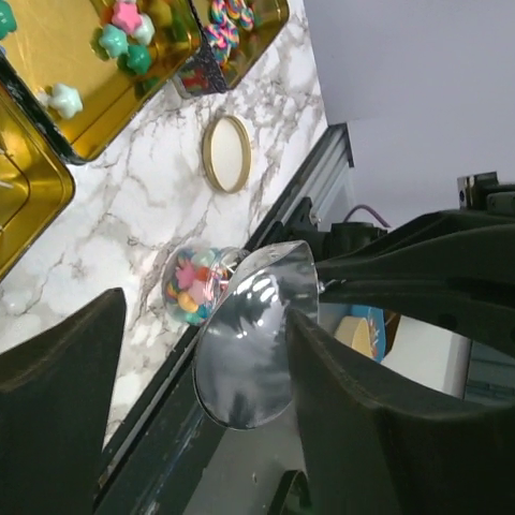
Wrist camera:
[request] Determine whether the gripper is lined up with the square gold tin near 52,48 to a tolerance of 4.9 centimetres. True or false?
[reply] false
